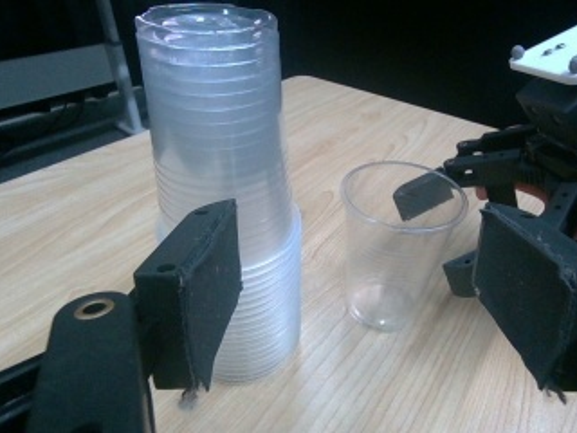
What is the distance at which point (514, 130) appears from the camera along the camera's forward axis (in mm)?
256

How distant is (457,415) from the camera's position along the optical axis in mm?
204

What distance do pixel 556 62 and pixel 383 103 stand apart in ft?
1.297

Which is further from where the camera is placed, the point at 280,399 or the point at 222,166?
the point at 280,399

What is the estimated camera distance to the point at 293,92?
610mm

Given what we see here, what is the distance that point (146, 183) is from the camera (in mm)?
395

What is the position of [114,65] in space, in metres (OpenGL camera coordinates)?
(-0.676, 0.589, -1.579)

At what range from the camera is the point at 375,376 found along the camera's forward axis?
0.224 meters

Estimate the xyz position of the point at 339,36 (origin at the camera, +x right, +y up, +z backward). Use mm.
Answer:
(148, 510, -1098)

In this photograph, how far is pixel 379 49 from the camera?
981 mm

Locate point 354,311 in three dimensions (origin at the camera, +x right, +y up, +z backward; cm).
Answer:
(4.4, -6.2, -25.3)

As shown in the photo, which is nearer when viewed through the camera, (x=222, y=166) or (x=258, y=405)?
(x=222, y=166)

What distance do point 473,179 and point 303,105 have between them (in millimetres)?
361

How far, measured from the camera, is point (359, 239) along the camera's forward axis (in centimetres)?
20.7

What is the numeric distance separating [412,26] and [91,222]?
82.7cm

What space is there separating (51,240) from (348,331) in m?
0.246

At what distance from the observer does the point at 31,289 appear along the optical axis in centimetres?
28.5

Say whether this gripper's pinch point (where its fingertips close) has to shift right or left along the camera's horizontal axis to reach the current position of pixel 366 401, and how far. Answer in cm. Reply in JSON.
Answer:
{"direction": "right", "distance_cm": 2.3}

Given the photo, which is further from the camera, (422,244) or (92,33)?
(92,33)

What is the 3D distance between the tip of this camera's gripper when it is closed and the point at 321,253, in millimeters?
200

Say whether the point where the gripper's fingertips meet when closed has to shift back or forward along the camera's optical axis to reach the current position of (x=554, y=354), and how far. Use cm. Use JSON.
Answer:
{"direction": "back", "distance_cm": 4.2}

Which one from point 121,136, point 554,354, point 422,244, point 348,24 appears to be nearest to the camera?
point 554,354

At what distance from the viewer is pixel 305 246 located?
1.043 feet

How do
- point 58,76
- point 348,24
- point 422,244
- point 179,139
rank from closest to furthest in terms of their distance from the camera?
point 179,139, point 422,244, point 348,24, point 58,76

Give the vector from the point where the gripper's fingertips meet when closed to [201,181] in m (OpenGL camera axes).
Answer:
(-0.054, 0.020, -0.044)

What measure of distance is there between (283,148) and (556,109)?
0.148 meters

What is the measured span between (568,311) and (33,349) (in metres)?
0.278
